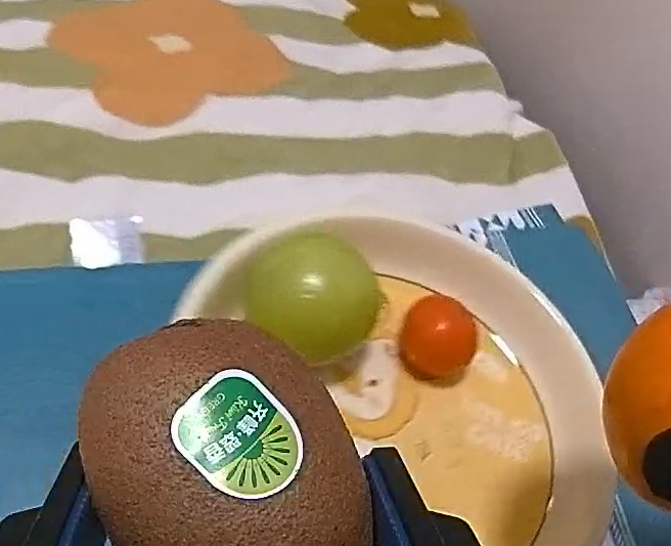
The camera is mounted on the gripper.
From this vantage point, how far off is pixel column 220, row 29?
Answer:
76.1 centimetres.
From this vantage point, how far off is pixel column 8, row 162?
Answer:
53.0 centimetres.
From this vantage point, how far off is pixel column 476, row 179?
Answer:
69.6 centimetres.
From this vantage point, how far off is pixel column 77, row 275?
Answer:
27.6 centimetres.
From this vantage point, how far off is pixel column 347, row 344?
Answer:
25.3 centimetres.
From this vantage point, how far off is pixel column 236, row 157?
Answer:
63.5 centimetres.
